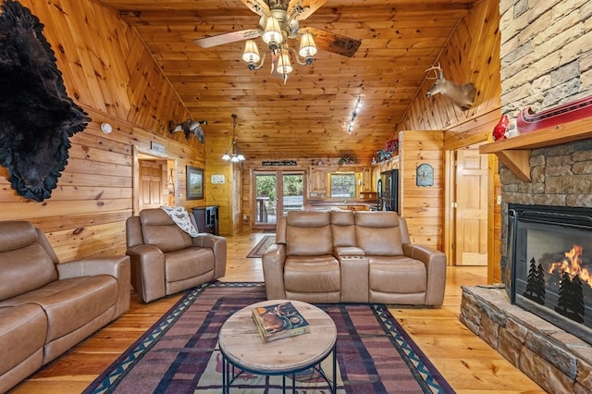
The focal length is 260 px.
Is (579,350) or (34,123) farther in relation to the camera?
(34,123)

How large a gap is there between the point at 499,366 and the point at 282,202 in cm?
698

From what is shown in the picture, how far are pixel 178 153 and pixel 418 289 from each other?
5077 millimetres

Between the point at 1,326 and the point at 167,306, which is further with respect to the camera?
the point at 167,306

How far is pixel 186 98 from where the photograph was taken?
5.30 metres

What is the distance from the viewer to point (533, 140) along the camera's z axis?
1.71m

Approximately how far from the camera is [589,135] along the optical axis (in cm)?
148

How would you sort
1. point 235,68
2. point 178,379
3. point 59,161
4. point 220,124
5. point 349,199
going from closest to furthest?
point 178,379 → point 59,161 → point 235,68 → point 220,124 → point 349,199

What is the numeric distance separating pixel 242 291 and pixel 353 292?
4.32 feet

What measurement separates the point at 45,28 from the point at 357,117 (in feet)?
17.0

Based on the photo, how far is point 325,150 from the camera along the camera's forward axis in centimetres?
763

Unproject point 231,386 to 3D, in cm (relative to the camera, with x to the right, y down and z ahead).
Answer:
(-40, 118, 163)

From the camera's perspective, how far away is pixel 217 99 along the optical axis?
5328 mm

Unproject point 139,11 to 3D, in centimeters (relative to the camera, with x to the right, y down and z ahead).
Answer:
(-214, -253, 357)

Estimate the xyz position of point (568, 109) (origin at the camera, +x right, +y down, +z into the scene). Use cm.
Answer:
(162, -52, 155)

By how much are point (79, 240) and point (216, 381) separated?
8.54ft

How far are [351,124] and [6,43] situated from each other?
5.43 m

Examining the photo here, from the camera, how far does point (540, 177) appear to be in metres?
1.96

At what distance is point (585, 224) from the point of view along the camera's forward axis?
1.62 m

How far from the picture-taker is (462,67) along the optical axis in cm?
378

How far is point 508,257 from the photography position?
225 cm

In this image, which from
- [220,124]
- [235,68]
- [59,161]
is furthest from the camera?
[220,124]

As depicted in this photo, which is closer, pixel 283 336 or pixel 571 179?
pixel 283 336
